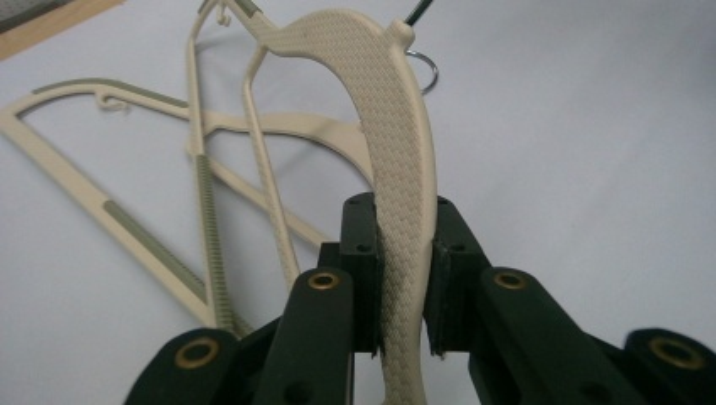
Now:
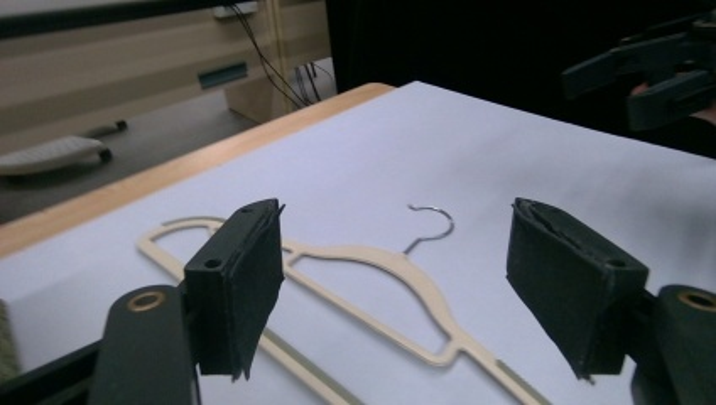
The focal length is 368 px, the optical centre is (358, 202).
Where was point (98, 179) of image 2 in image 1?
hidden
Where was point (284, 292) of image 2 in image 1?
[186, 183]
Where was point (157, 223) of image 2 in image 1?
[27, 91]
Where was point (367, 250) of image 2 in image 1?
[307, 119]
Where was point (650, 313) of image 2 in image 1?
on the gripper
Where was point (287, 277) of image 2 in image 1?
[194, 161]
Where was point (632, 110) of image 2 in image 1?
moved
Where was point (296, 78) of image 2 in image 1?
out of view
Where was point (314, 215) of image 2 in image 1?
[242, 70]
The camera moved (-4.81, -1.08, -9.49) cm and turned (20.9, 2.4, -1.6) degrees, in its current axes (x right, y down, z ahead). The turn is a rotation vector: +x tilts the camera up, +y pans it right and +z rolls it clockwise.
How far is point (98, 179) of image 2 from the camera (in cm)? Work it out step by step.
Match in image 1: hidden, so can't triangulate
Depth: about 153.7 cm
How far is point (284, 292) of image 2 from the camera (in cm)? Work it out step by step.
Match in image 1: (186, 183)
Lens distortion: small
With the camera's turn undone = (186, 183) rotated by (-20.9, -2.4, 1.6) degrees = (157, 317)
Disparity in x = 157 - 284 = -127 px
Pixels from centre = 157 - 358 = -201 px
Depth = (focal length * move right - pixels from centre * move ahead) / disparity = (368 * (-4.81) - (-201) * (-9.49)) / (-127) = (-1770.08 - 1907.49) / (-127) = -3677.57 / (-127) = 29.0 cm
